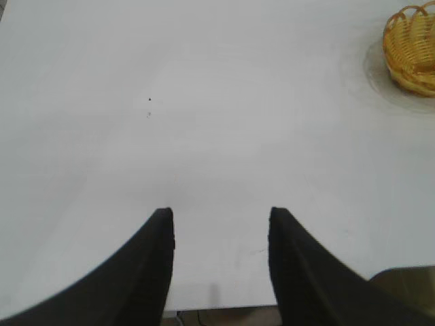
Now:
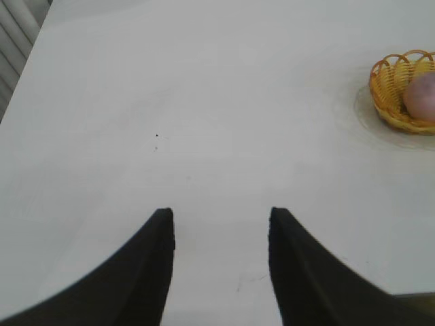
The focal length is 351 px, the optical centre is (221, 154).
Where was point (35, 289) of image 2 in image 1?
[29, 262]
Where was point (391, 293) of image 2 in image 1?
[393, 266]
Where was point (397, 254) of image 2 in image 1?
[401, 226]
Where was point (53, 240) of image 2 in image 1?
[45, 212]
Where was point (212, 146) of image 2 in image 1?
[209, 110]
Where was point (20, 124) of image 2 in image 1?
[1, 85]
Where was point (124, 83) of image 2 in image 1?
[112, 37]
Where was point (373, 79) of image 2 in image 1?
[387, 34]
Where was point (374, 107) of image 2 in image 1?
[385, 67]
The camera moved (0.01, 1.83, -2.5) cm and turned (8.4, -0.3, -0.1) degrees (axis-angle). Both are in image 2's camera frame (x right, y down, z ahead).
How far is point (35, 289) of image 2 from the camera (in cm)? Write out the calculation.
Match in image 1: (29, 262)
Lens distortion: small
Corrected for the turn = (29, 262) rotated by (-8.4, 0.3, 0.1) degrees = (20, 321)
Parallax in y = 321 − 289 = 32 px
Pixels from centre = 321 − 154 = 167 px
Depth = (focal length × move down − pixels from centre × move ahead) ÷ parallax = (351 × 1.83 − 167 × (-2.5)) ÷ 32 = (642.33 − (-417.5)) ÷ 32 = 1059.83 ÷ 32 = 33.1 cm
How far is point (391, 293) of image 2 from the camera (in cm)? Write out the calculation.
Match in image 1: (393, 266)
Lens distortion: small
Corrected for the turn = (393, 266) rotated by (-8.4, 0.3, 0.1) degrees = (406, 327)
Parallax in y = 327 − 293 = 34 px
Pixels from centre = 327 − 154 = 173 px
Depth = (focal length × move down − pixels from centre × move ahead) ÷ parallax = (351 × 1.83 − 173 × (-2.5)) ÷ 34 = (642.33 − (-432.5)) ÷ 34 = 1074.83 ÷ 34 = 31.6 cm
